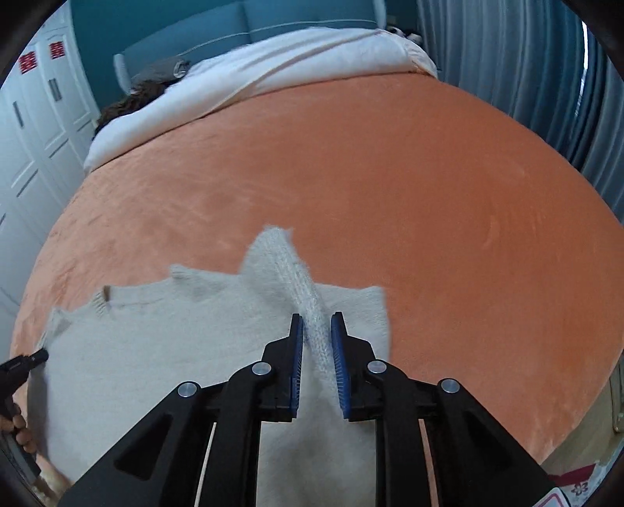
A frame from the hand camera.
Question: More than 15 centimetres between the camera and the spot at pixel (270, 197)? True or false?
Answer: True.

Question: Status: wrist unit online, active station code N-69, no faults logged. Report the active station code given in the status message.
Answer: The active station code is N-69.

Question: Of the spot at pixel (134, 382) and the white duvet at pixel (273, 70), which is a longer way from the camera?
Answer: The white duvet at pixel (273, 70).

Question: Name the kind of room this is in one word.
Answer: Bedroom

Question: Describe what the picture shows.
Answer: A black gripper holds up a fold of a pale knitted garment laid out on an orange cover, with white bedding, white cabinet doors and blue curtains beyond.

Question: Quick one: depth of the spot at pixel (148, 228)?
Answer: 32.7 centimetres.

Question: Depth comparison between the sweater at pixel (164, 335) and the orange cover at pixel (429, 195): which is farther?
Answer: The orange cover.

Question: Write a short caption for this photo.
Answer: Gripper pinching a sweater on a bed

